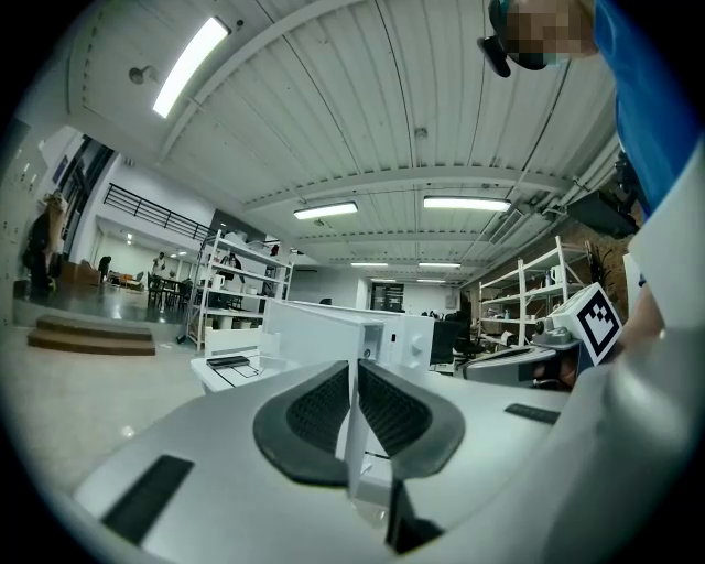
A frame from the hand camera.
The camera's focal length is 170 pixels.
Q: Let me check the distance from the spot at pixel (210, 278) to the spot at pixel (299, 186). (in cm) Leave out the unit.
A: 215
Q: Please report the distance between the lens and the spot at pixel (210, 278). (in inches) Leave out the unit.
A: 91
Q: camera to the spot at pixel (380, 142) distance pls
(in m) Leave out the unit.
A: 1.61
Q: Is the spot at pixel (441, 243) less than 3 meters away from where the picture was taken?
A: no
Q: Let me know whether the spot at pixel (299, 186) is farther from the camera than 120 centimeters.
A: yes
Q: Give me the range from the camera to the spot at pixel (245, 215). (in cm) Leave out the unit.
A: 312
